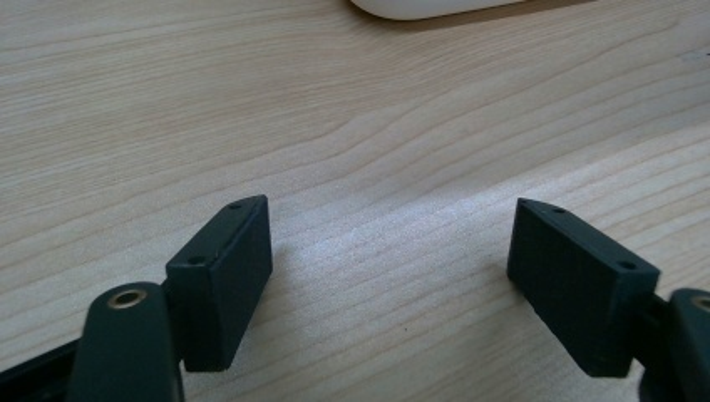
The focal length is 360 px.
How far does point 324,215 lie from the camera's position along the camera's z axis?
0.384 feet

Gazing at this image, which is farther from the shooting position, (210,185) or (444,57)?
(444,57)

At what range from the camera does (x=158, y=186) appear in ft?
0.397

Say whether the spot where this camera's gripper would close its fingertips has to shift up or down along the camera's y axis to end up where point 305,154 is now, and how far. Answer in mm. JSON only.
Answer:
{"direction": "up", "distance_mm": 24}

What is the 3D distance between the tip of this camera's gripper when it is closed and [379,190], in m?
0.014

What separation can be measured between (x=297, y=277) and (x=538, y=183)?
86mm

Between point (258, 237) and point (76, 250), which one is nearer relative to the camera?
point (258, 237)

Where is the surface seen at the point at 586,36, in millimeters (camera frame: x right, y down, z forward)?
(102, -73, 158)

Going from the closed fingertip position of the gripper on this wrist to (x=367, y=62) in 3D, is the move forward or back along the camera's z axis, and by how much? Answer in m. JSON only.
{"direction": "forward", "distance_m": 0.035}

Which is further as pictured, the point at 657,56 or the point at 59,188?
the point at 657,56

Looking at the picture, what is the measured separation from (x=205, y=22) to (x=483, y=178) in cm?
13.5

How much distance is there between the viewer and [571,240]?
67 mm

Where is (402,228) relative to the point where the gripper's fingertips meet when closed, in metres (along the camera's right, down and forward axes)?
(0.005, 0.001, 0.002)

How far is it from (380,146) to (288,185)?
0.115ft

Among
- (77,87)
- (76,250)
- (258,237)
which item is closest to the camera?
(258,237)

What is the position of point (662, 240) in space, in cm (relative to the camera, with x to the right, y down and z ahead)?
(9.7, 1.2, 11.3)

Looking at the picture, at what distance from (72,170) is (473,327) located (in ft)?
0.457

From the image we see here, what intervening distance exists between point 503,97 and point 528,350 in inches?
3.62

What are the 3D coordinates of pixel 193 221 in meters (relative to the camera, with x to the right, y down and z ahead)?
(-0.051, 0.007, 0.115)

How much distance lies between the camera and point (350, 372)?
0.096 m

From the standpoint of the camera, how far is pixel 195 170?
0.124 metres

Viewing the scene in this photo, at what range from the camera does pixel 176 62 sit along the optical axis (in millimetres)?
147

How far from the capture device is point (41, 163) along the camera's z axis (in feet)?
0.409

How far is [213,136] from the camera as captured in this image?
131mm

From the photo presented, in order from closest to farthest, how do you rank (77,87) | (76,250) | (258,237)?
(258,237), (76,250), (77,87)

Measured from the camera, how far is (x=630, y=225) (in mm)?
116
